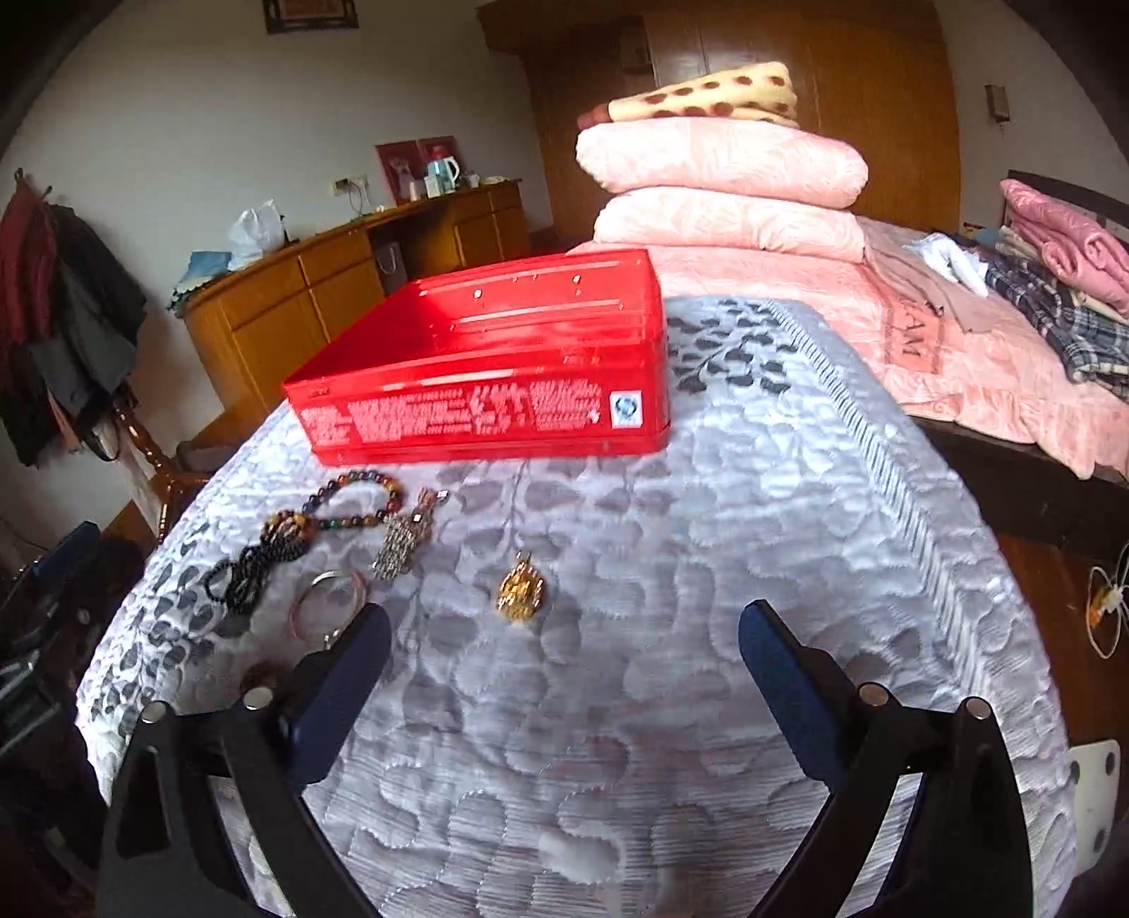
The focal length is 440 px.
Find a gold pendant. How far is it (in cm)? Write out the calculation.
Location: (521, 592)
Edge pixels: (506, 619), (537, 568)
Span in pixels = sqrt((537 - 506)^2 + (619 - 568)^2) = 60 px
Physical span: about 2.6 cm
Distance from the camera = focal length * physical span / span in pixels = 440 * 2.6 / 60 = 19.1 cm
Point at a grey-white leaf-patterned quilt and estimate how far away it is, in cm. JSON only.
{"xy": [636, 707], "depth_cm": 13.4}
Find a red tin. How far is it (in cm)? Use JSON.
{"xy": [487, 366], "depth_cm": 21.4}
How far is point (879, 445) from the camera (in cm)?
21.1
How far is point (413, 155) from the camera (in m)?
2.115
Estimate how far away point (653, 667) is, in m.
0.145
